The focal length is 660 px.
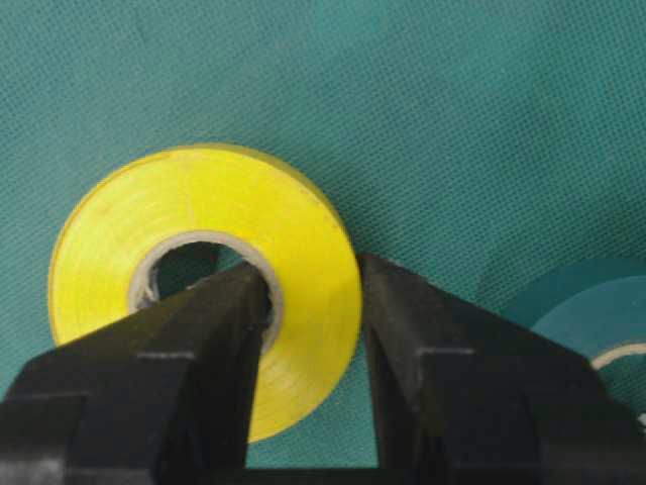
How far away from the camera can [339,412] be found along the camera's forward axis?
18.2cm

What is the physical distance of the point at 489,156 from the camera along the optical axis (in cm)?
16.9

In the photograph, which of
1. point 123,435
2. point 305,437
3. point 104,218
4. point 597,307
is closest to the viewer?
point 123,435

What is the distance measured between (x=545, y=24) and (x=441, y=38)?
2.6cm

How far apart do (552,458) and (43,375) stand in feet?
0.209

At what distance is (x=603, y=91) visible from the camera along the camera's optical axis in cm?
16.6

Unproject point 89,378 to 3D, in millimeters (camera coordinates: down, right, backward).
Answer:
(16, -29, -83)

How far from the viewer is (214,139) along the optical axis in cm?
16.7

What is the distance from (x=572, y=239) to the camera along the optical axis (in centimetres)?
17.4

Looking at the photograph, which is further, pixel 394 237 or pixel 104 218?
pixel 394 237

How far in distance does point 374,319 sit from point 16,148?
0.340ft

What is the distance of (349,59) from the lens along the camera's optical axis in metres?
0.163

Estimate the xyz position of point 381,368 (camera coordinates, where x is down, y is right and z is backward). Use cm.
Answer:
(2.3, 1.2, -13.1)

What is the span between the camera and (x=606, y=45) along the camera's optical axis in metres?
0.164

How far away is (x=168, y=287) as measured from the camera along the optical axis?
16.5 centimetres

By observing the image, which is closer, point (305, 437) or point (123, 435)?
point (123, 435)

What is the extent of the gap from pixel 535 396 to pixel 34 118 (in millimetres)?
140
